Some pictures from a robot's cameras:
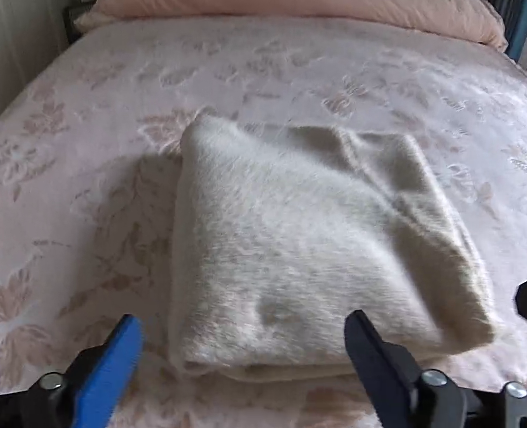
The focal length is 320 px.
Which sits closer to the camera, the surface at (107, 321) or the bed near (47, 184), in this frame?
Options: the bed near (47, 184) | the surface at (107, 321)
the surface at (107, 321)
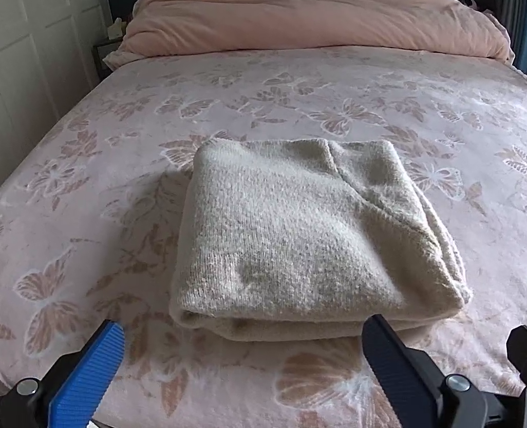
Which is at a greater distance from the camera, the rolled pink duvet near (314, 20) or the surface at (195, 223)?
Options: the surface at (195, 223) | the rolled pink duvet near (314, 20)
the rolled pink duvet near (314, 20)
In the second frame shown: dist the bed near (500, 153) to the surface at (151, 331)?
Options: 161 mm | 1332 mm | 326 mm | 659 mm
659 mm
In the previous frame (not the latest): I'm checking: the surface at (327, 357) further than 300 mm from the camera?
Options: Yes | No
No
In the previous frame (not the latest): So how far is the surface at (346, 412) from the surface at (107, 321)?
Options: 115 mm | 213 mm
213 mm
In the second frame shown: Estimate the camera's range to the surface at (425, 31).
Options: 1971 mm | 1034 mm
1034 mm
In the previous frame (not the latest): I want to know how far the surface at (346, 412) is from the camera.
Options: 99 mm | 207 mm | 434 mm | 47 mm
207 mm
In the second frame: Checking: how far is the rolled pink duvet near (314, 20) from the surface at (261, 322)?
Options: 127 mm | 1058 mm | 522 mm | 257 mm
1058 mm
